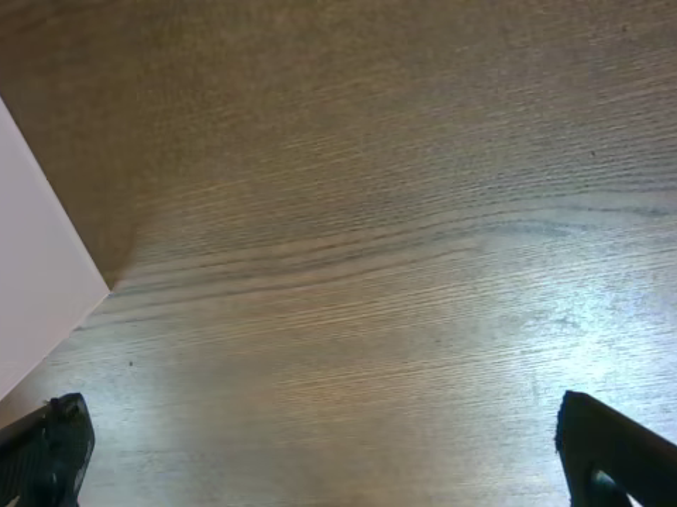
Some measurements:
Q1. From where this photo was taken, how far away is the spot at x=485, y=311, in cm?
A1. ~27.6 centimetres.

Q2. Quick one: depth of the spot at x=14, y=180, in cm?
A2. ~22.6 centimetres.

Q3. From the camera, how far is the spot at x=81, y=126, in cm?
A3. ~24.0 centimetres.

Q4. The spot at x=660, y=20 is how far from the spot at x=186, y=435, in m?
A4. ~0.366 metres.

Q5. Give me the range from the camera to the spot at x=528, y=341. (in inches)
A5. ~11.2 inches.

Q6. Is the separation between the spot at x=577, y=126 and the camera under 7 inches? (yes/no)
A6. No.

